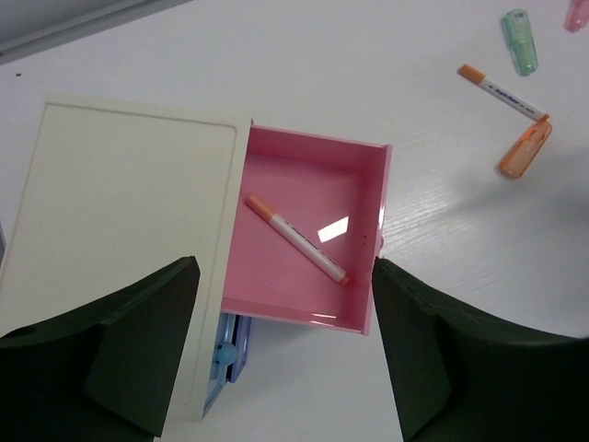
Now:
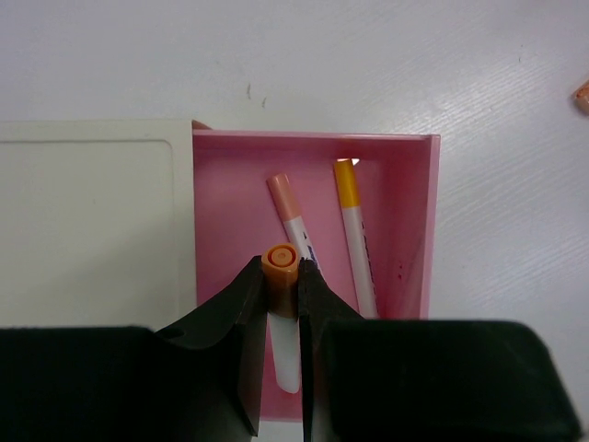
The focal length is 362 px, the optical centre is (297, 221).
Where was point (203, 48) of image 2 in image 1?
[244, 99]
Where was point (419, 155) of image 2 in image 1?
[379, 158]
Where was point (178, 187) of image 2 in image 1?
[236, 152]
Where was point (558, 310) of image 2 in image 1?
hidden
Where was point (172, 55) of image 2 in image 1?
[221, 100]
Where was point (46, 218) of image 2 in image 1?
[148, 160]
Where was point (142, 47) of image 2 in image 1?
[201, 92]
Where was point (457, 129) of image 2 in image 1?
[413, 176]
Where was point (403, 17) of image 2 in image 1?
[382, 100]
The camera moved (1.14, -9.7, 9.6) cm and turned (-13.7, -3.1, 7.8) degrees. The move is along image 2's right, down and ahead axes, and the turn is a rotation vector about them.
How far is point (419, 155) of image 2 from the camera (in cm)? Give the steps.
Same point in image 1: (379, 158)
Lens distortion: small
Corrected for the turn = (379, 158) rotated by (13.7, 3.1, -7.8) degrees = (391, 48)
Parallax in y = 48 - 155 = -107 px
Pixels from centre = 48 - 221 = -173 px
Depth = (focal length * move down - pixels from centre * move ahead) / parallax = (362 * (-9.7) - (-173) * 9.6) / (-107) = (-3511.4 - (-1660.8)) / (-107) = -1850.6 / (-107) = 17.3 cm
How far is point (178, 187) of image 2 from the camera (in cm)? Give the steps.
Same point in image 1: (236, 152)
Lens distortion: small
Corrected for the turn = (236, 152) rotated by (13.7, 3.1, -7.8) degrees = (237, 66)
Parallax in y = 66 - 187 = -121 px
Pixels from centre = 66 - 221 = -155 px
Depth = (focal length * move down - pixels from centre * move ahead) / parallax = (362 * (-9.7) - (-155) * 9.6) / (-121) = (-3511.4 - (-1488)) / (-121) = -2023.4 / (-121) = 16.7 cm
